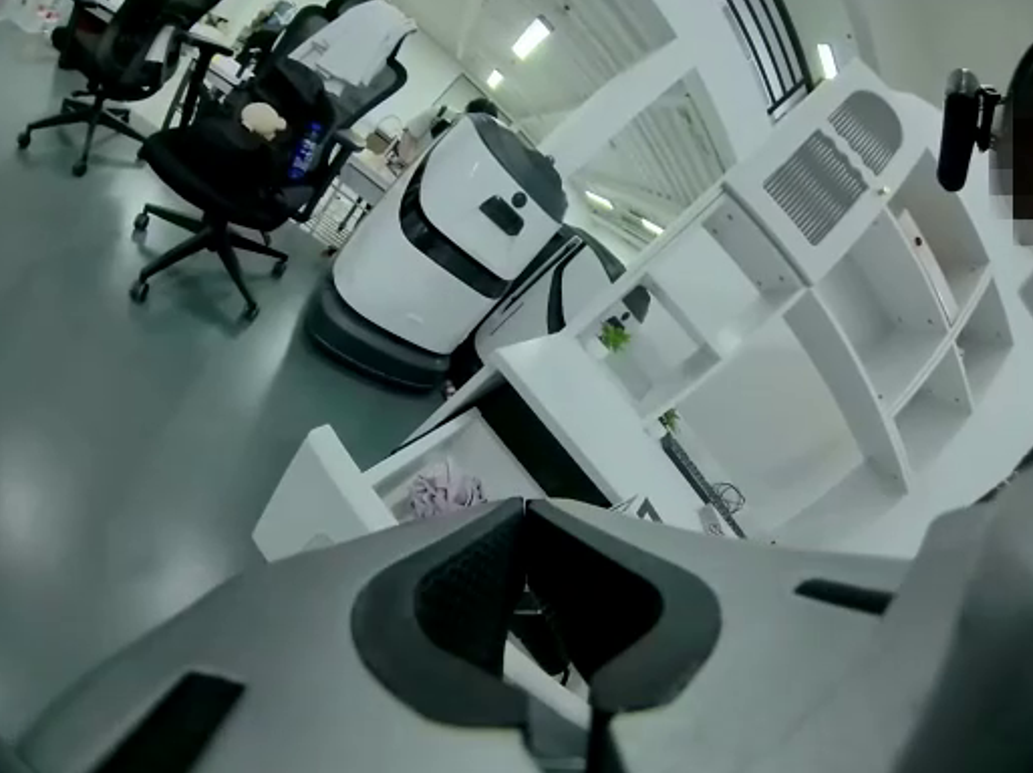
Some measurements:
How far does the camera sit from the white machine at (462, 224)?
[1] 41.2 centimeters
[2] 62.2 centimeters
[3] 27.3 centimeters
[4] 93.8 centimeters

4

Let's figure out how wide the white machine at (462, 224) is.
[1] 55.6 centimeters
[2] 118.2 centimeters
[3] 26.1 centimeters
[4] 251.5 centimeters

1

